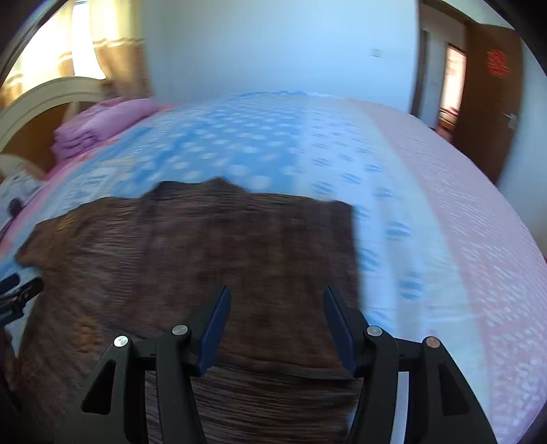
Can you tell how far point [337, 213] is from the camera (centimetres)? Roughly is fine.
21 centimetres
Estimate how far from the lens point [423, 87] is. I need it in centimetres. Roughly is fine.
223 centimetres
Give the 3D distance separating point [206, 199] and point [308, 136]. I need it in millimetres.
284 millimetres
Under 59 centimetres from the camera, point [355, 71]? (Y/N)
N
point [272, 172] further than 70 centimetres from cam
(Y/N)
N
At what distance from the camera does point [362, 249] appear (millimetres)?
202 millimetres
